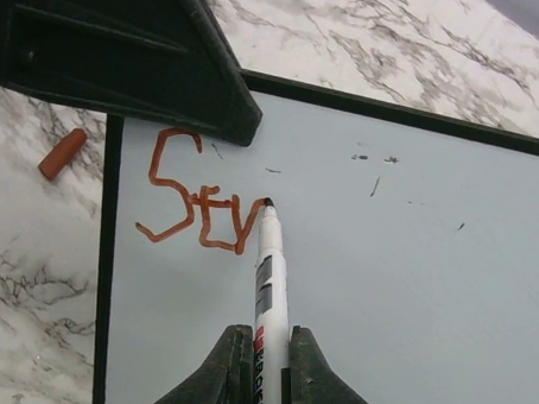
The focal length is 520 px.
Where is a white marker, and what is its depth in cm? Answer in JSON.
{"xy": [265, 257], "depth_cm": 16.9}
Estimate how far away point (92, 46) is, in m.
0.154
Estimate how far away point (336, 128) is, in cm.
18.5
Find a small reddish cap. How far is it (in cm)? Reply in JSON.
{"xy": [63, 153], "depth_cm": 34.5}
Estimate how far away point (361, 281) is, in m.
0.220
